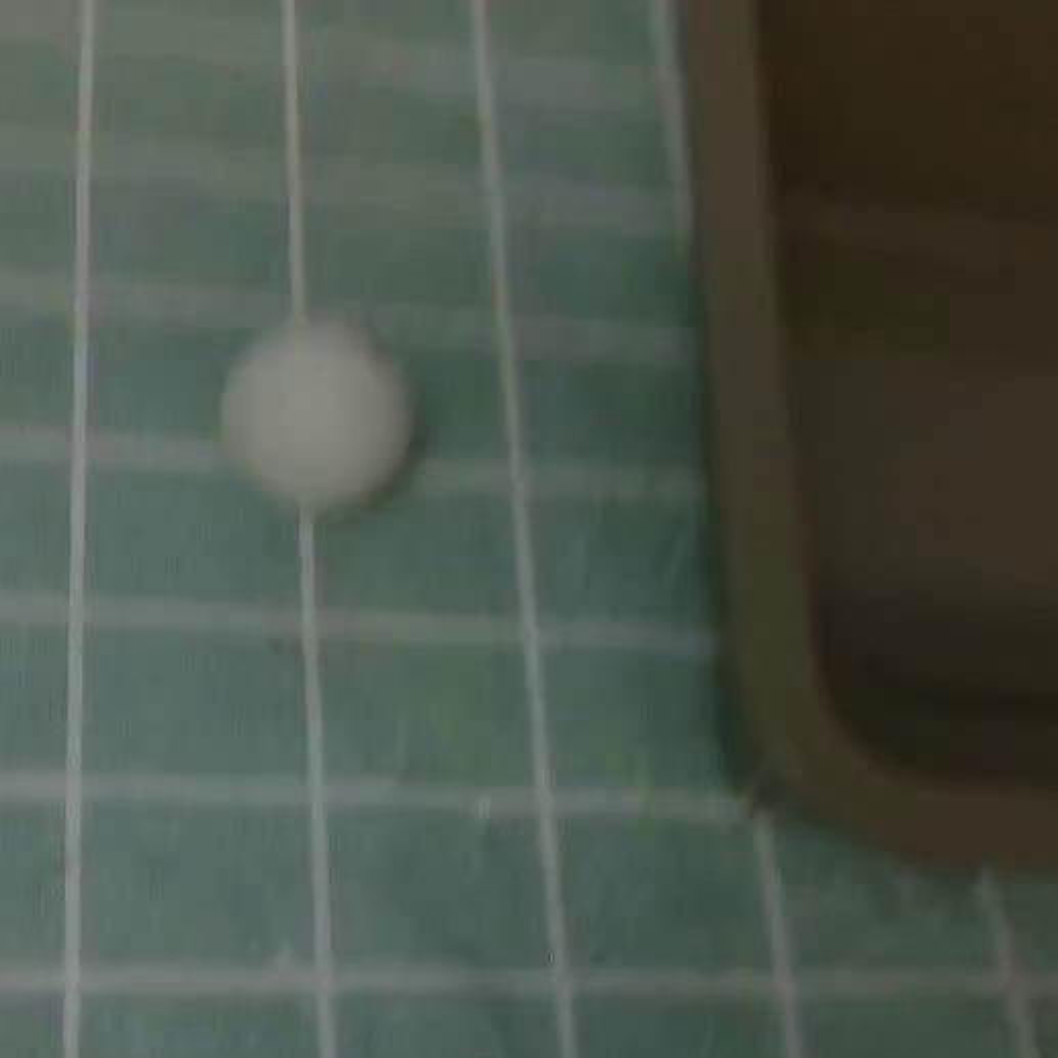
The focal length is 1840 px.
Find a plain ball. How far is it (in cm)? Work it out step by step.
Position in the image: (316, 406)
Endpoints: (318, 320), (318, 512)
Apparent span = 512 − 320 = 192 px
Actual span ≈ 3.9 cm
Distance = focal length × actual span ÷ apparent span = 1840 × 3.9 ÷ 192 = 37.4 cm
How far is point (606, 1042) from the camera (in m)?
0.363
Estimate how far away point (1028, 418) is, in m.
0.440
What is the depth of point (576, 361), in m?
0.421
